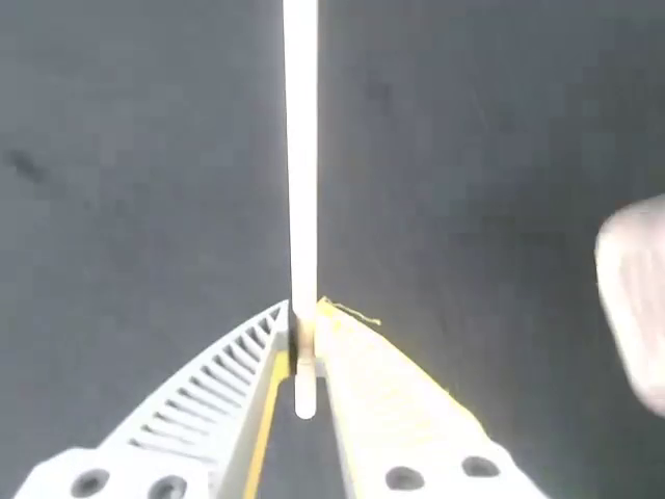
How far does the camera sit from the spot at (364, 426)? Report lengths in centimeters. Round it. Looks like 9 centimeters.
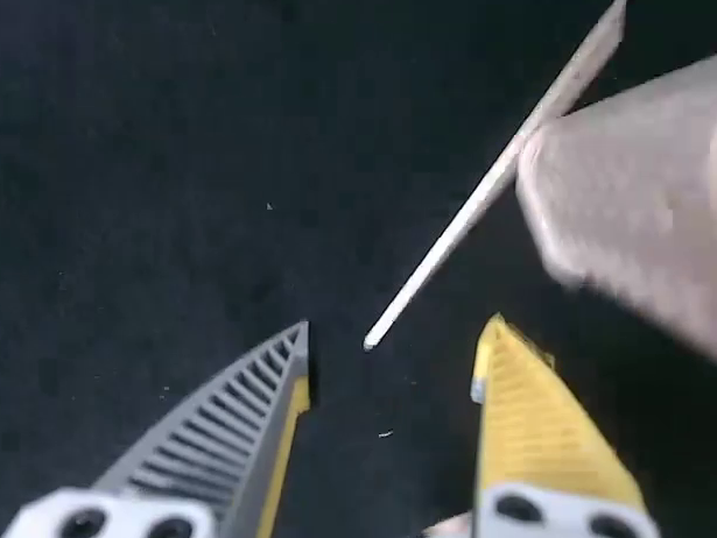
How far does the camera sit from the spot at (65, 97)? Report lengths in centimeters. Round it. Looks like 27 centimeters.
